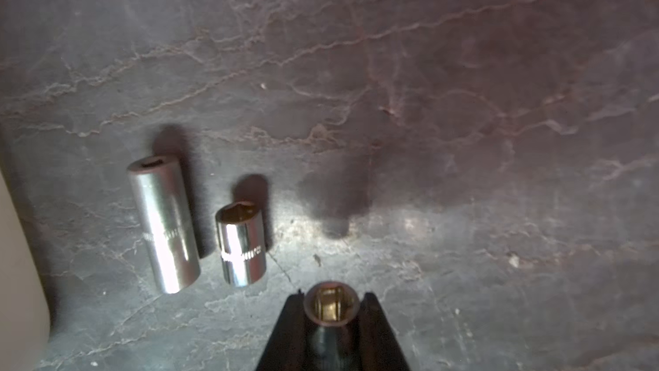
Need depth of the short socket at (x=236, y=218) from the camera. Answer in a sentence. The camera is separated from the short socket at (x=236, y=218) by 4.3 in.
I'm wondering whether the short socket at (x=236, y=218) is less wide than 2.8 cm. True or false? true
